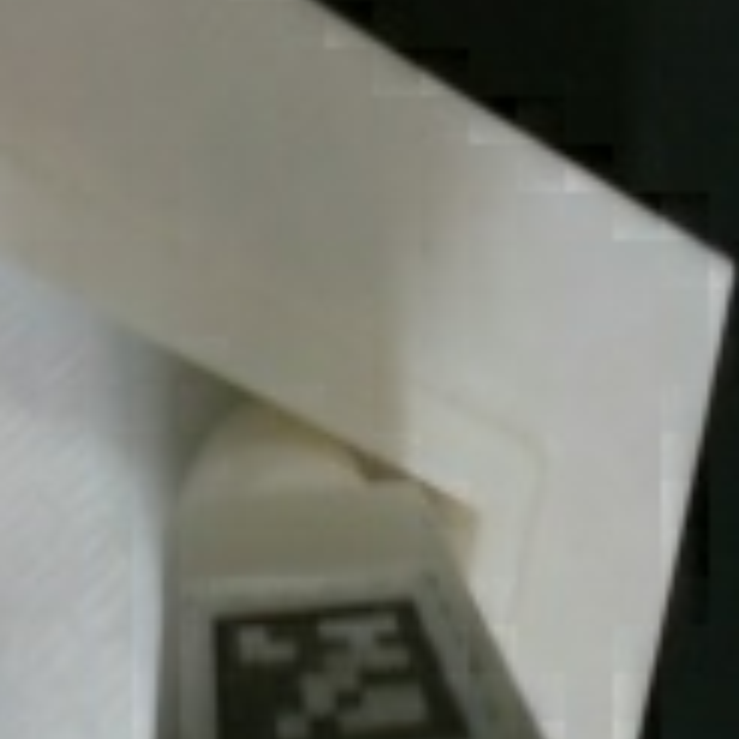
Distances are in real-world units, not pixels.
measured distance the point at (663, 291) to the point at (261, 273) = 5.2 cm
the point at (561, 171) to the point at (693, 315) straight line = 2.1 cm
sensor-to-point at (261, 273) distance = 11.2 cm
